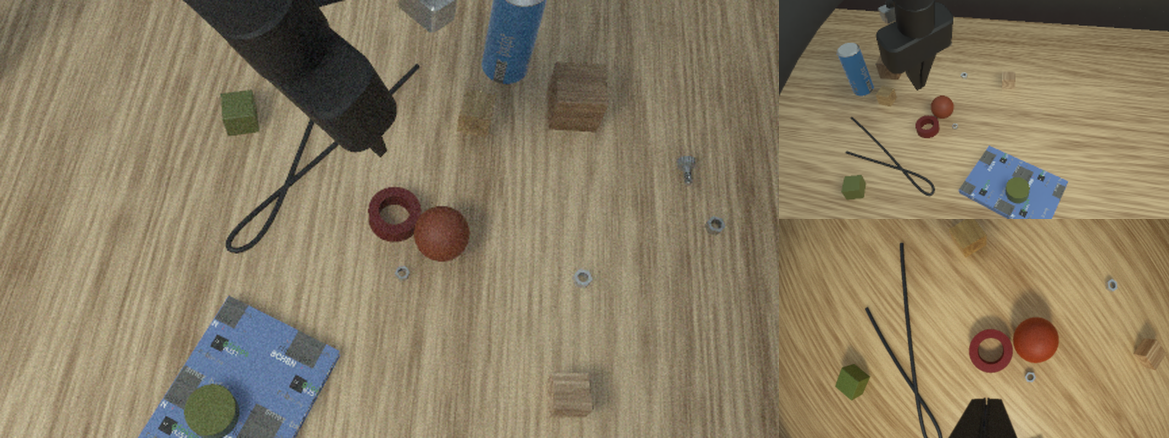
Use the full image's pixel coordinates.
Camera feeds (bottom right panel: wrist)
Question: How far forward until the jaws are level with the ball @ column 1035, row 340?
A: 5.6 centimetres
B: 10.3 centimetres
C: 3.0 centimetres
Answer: B

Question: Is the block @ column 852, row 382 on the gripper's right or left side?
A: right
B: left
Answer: B

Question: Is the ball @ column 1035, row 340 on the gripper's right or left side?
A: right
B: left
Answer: A

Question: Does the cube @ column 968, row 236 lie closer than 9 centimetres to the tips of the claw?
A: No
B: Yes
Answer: A

